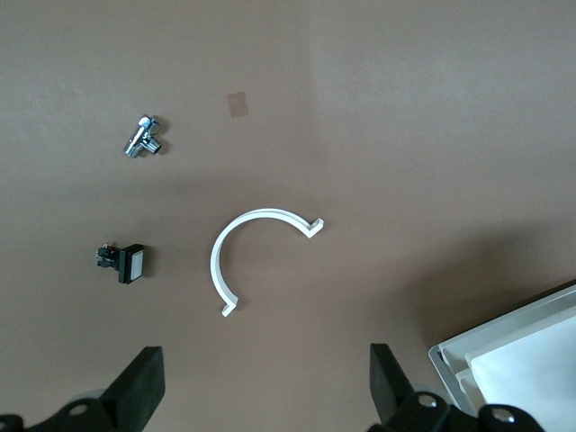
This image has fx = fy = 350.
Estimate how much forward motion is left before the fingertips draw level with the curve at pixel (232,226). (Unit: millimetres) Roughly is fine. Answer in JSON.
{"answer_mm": 321}
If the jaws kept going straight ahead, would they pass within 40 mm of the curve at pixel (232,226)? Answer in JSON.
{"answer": false}
